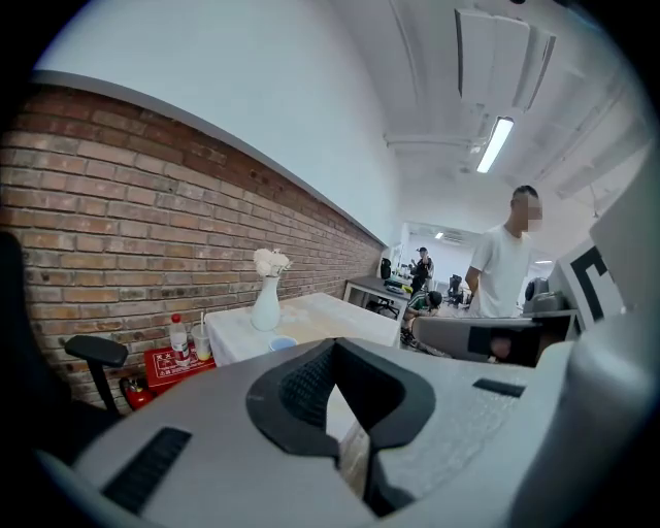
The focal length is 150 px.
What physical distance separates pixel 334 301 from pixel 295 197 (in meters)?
0.739

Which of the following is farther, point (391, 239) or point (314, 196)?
point (391, 239)

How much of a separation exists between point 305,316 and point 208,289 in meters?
0.482

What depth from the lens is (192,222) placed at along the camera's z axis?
1.644ft

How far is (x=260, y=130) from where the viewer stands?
19.84 inches

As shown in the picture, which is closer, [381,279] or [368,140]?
[368,140]

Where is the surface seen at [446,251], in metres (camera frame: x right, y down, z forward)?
(4.210, -0.441, 4.965)

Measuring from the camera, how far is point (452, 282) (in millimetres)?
4737

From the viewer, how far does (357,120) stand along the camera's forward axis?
1.103 m

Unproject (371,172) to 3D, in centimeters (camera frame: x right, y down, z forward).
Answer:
(46.0, -102.6, 159.5)

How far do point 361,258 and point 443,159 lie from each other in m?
2.417

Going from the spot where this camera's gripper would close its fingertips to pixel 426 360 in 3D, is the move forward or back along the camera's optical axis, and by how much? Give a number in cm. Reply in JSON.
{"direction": "back", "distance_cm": 4.1}

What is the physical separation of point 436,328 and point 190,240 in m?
0.789

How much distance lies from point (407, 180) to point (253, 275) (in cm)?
376.1

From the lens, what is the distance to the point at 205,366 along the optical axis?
463mm

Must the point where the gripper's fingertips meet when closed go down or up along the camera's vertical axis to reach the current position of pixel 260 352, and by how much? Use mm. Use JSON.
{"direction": "down", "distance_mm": 214}

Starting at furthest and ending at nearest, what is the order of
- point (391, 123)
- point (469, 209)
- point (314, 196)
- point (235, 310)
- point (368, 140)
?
point (469, 209), point (391, 123), point (368, 140), point (314, 196), point (235, 310)

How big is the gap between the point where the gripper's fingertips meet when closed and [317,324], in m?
0.609

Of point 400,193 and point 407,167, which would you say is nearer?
point 407,167

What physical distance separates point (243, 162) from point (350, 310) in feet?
3.242

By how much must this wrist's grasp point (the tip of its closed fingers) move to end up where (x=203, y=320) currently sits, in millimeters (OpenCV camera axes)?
(-507, 171, 383)

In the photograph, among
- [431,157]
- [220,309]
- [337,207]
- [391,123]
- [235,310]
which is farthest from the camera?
[431,157]

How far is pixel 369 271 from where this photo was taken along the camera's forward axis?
2920 millimetres

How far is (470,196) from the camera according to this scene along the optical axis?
2.488 meters

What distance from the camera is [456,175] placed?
2.473 m

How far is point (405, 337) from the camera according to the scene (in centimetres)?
209.9

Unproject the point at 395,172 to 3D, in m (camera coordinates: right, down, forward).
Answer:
(1.211, -1.704, 2.577)
